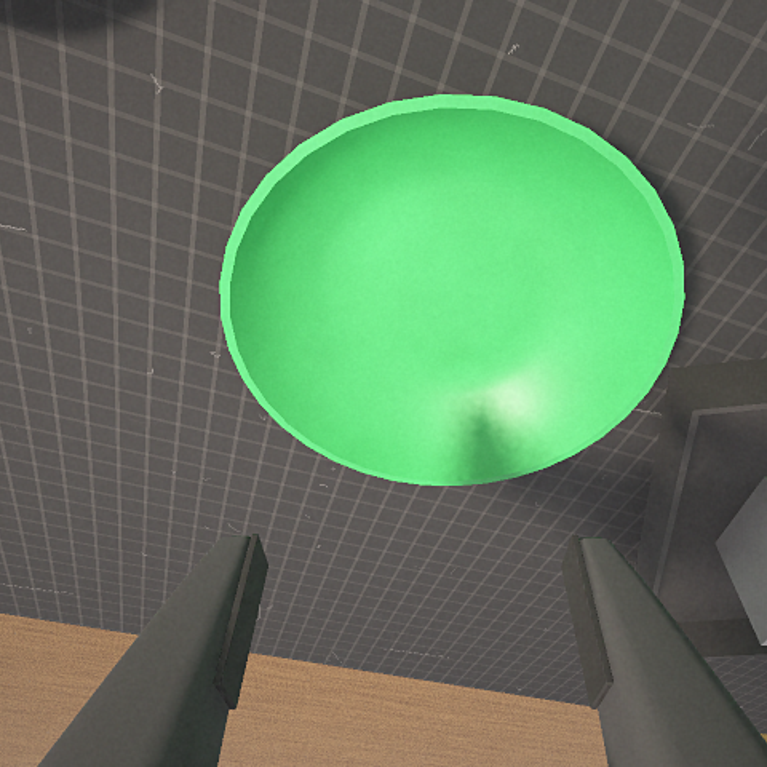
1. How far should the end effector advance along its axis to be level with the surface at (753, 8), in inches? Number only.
4.7
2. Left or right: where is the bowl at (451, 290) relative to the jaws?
right
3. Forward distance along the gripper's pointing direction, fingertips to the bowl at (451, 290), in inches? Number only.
4.5
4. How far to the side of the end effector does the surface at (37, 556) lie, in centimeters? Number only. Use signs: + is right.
-22.9
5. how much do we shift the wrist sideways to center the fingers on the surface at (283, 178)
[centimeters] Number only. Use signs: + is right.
-3.6
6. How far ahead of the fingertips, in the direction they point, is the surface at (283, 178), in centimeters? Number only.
8.7
